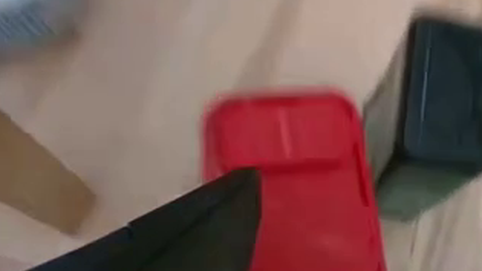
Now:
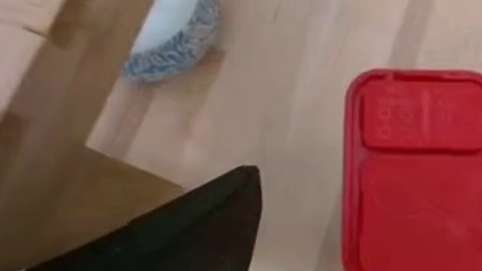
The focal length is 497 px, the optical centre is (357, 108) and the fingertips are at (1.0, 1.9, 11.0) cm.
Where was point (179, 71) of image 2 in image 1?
[31, 44]
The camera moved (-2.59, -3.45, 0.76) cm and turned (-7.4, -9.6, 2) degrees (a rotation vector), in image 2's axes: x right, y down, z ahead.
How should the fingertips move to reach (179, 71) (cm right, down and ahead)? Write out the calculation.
Same point in image 1: (31, 44)
Lens distortion: small
Corrected for the turn = (31, 44) rotated by (7.4, 9.6, -2) degrees = (131, -5)
Disparity in y = -5 - 71 = -76 px
Pixels from centre = -5 - 108 = -113 px
Depth = (focal length * move down - pixels from centre * move ahead) / disparity = (497 * (-3.45) - (-113) * 0.76) / (-76) = (-1714.65 - (-85.88)) / (-76) = -1628.77 / (-76) = 21.4 cm
Right of the camera = (x - centre x) * depth / focal length = (179 - 357) * 21.4 / 497 = -7.7 cm
Down from the camera = (y - centre y) * depth / focal length = (71 - 108) * 21.4 / 497 = -1.6 cm
Offset = (right, down, depth) - fingertips = (-7.7, -1.6, 21.4) - (1.0, 1.9, 11.0) = (-8.7, -3.5, 10.4) cm
Between the fingers? no
